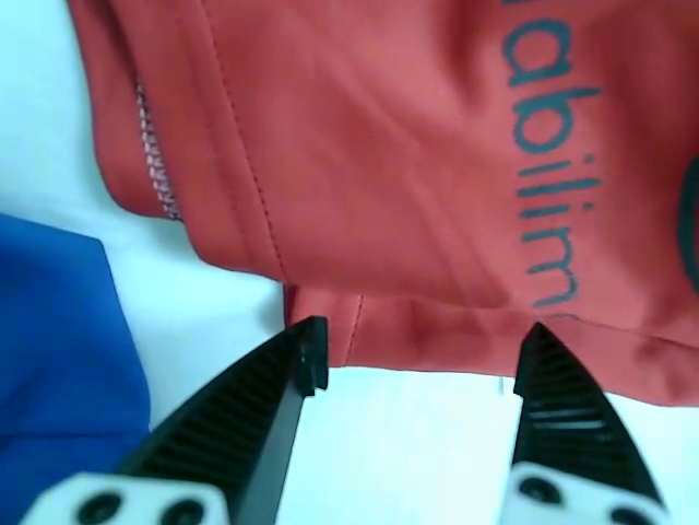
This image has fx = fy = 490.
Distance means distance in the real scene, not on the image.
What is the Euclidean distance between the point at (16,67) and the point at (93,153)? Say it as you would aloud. twenty-four millimetres
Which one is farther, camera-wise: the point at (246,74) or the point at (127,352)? the point at (127,352)
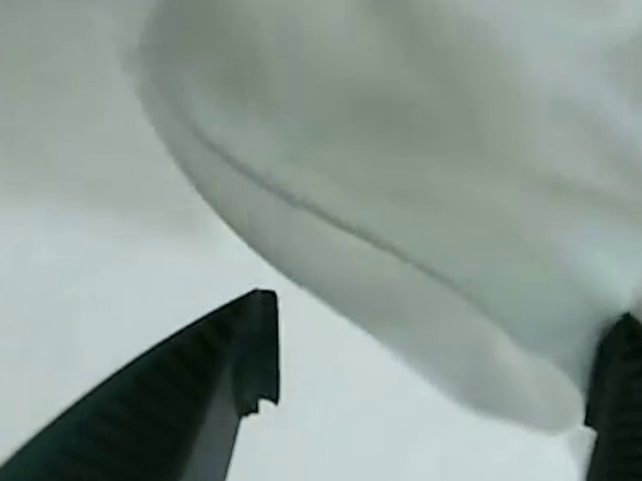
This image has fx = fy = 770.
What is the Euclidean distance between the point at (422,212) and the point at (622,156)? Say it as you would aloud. thirty-five millimetres
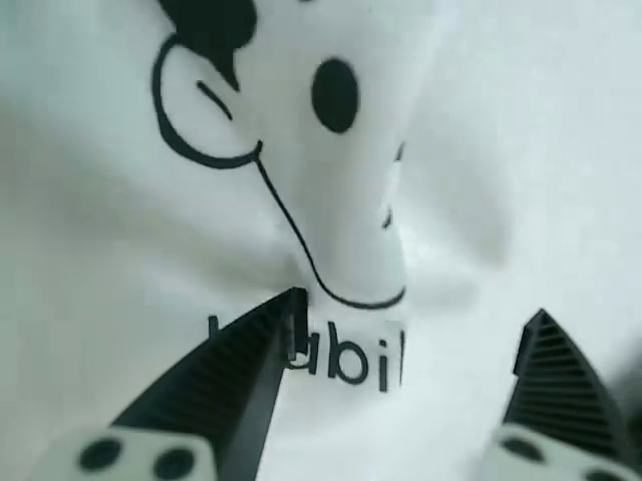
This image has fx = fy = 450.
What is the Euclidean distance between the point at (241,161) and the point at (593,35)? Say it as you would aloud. eighty-eight millimetres
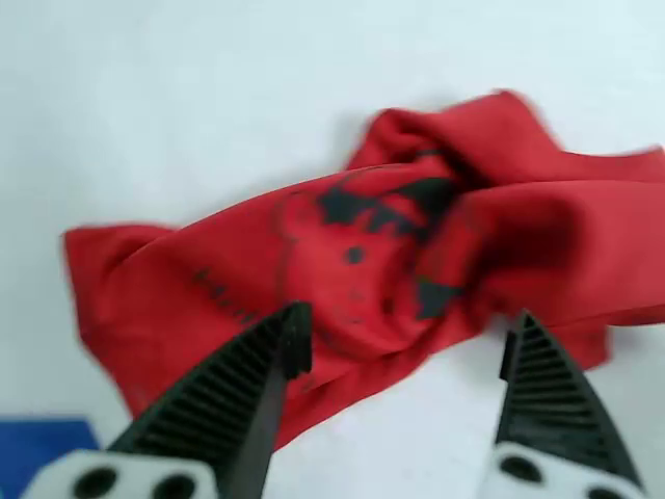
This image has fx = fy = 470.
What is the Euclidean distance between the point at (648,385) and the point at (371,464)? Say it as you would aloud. one hundred fifty-seven millimetres
